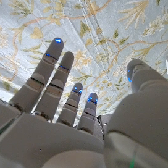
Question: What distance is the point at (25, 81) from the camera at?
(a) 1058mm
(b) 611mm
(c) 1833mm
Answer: b

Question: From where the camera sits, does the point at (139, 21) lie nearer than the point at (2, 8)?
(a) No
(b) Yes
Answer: a

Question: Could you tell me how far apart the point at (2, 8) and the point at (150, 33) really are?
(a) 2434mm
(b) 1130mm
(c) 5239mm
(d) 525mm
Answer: d

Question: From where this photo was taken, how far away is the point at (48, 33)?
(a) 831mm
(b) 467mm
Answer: b

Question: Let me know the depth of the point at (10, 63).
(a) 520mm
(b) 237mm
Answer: a

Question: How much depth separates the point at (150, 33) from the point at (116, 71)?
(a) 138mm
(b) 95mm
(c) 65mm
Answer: a

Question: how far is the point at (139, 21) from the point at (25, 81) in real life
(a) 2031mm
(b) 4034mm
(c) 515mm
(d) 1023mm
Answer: c

